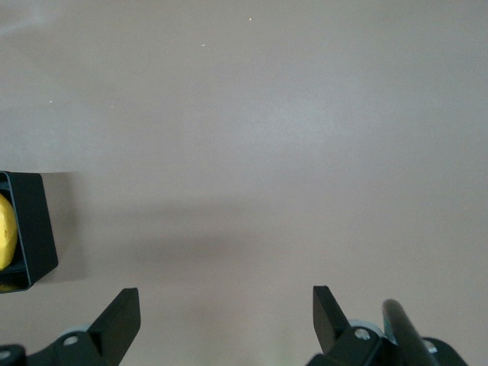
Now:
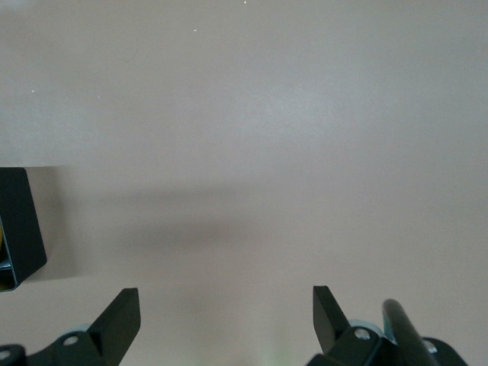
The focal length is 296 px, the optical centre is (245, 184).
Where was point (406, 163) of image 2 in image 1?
[406, 170]
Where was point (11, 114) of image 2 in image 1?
[30, 123]
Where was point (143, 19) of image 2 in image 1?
[155, 35]
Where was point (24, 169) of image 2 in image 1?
[40, 175]
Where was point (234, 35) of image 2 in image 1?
[240, 49]
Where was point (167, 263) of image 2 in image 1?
[173, 267]
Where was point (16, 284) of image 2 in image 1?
[29, 284]
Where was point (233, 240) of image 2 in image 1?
[238, 245]
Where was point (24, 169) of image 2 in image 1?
[39, 175]
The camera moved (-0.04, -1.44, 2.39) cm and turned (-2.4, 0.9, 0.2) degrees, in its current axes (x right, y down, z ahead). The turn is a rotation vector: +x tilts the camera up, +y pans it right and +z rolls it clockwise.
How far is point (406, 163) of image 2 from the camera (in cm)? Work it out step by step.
Same point in image 1: (406, 170)
Lens distortion: small
With the camera's turn undone = (406, 170) rotated by (2.4, -0.9, -0.2) degrees = (400, 157)
Parallax in x = 400 - 406 = -6 px, too small to triangulate
Estimated depth ≈ 61.2 cm
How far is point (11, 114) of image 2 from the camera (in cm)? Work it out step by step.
Same point in image 1: (30, 123)
Lens distortion: small
With the camera's turn undone = (30, 123) rotated by (2.4, -0.9, -0.2) degrees = (20, 110)
Parallax in x = 20 - 11 = 9 px, too small to triangulate
Estimated depth ≈ 60.5 cm
